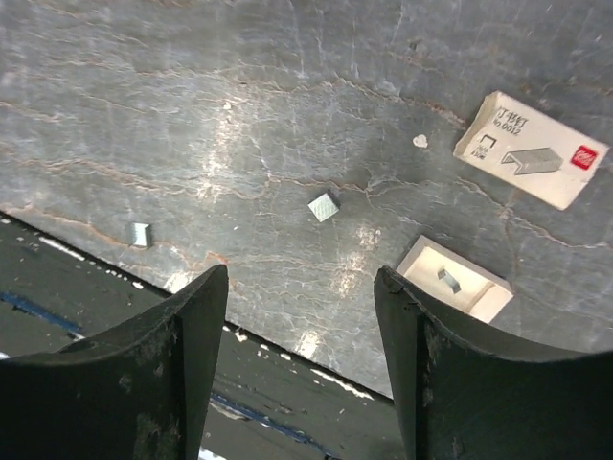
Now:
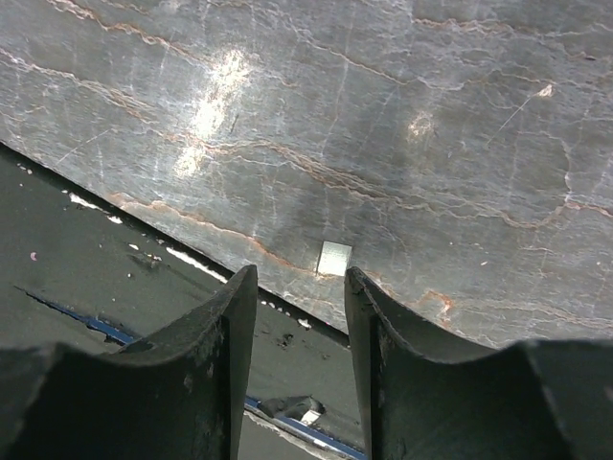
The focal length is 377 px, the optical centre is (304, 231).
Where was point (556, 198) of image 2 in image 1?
[262, 176]
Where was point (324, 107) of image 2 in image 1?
[105, 133]
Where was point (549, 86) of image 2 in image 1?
[227, 103]
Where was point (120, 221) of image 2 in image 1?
[8, 222]
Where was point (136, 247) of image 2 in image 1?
[21, 239]
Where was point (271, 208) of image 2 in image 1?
[94, 203]
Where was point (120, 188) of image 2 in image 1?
[4, 199]
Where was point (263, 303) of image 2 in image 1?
[108, 272]
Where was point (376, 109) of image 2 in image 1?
[134, 130]
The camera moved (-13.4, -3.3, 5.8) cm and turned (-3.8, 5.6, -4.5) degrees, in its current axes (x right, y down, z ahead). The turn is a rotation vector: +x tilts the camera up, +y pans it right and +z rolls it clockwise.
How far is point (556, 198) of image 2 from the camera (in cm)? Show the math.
Match in image 1: (262, 176)
Lens distortion: small
With the camera's turn undone = (262, 176) rotated by (3.8, -5.6, 4.5) degrees = (229, 144)
Disparity in x = 229 - 556 = -327 px
Pixels from centre = 229 - 304 = -75 px
Depth = (focal length · move right - pixels from centre · move ahead) / disparity = (377 · (-13.4) - (-75) · 5.8) / (-327) = (-5051.8 - (-435)) / (-327) = -4616.8 / (-327) = 14.1 cm
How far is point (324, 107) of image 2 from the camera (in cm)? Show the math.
Match in image 1: (105, 133)
Lens distortion: small
With the camera's turn undone = (105, 133) rotated by (3.8, -5.6, 4.5) degrees = (60, 81)
Disparity in x = 60 - 324 = -264 px
Pixels from centre = 60 - 304 = -244 px
Depth = (focal length · move right - pixels from centre · move ahead) / disparity = (377 · (-13.4) - (-244) · 5.8) / (-264) = (-5051.8 - (-1415.2)) / (-264) = -3636.6 / (-264) = 13.8 cm
